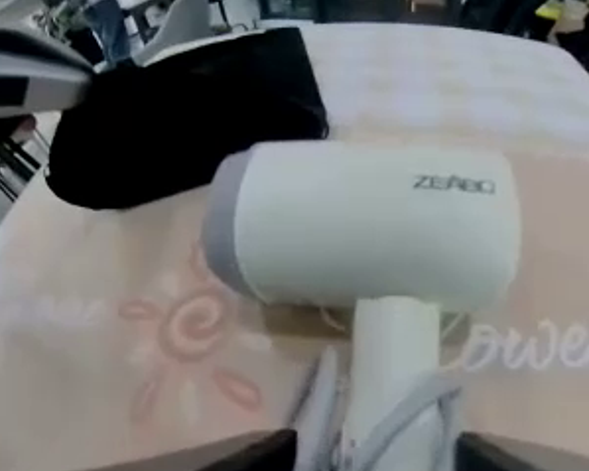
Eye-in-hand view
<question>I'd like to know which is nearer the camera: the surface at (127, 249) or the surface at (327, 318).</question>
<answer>surface at (327, 318)</answer>
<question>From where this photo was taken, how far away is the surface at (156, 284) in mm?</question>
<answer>188</answer>
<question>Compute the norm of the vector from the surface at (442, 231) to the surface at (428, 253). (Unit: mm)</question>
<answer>8</answer>
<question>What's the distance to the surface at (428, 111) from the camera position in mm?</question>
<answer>243</answer>
